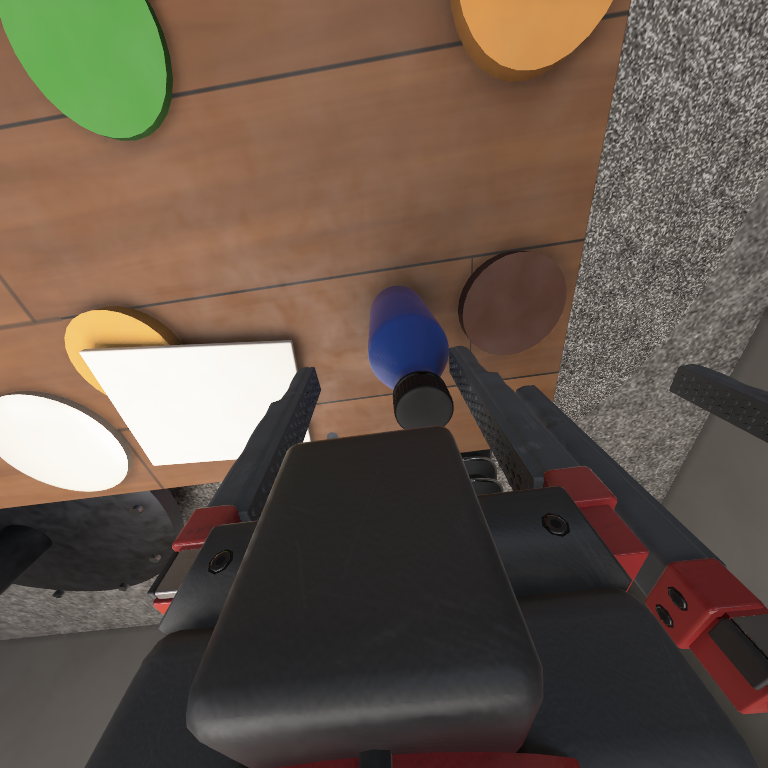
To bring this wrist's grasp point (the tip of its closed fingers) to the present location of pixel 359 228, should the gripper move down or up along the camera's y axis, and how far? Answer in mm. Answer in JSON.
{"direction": "up", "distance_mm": 131}

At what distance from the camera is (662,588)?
0.243ft

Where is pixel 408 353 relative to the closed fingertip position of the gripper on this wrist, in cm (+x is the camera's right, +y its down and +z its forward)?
(1.4, -0.8, -1.6)

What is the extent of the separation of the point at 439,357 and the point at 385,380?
35 mm

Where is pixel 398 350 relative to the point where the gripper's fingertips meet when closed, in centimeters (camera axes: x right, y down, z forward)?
(0.9, -1.0, -1.2)

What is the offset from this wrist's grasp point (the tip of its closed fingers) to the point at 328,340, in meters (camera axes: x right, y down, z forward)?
(-0.060, -0.038, 0.128)

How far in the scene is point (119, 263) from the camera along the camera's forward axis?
255mm

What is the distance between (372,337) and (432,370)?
0.05 meters

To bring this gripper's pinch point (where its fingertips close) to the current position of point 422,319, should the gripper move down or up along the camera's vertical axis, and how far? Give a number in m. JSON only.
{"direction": "up", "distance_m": 0.031}

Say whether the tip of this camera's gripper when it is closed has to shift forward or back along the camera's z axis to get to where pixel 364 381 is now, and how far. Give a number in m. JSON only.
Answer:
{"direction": "forward", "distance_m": 0.154}

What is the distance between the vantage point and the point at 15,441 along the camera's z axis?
334mm

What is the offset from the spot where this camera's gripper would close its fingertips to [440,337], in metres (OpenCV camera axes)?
(0.036, -0.020, 0.003)

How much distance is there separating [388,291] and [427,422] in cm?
15.9

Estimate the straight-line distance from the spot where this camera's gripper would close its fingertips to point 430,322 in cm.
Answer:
4.2

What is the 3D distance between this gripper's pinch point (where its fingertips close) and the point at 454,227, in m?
0.17

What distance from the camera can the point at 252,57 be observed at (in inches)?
7.63

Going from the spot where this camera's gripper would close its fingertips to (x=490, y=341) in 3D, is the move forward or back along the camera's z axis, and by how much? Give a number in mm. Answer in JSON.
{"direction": "forward", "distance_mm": 115}

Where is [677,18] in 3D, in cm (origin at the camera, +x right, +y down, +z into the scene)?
(78.1, -97.3, 72.8)

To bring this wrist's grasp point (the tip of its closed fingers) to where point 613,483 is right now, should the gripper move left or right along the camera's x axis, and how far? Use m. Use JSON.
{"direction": "right", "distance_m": 0.081}

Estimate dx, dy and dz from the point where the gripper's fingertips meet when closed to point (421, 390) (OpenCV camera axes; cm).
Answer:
(1.7, 1.2, -4.7)
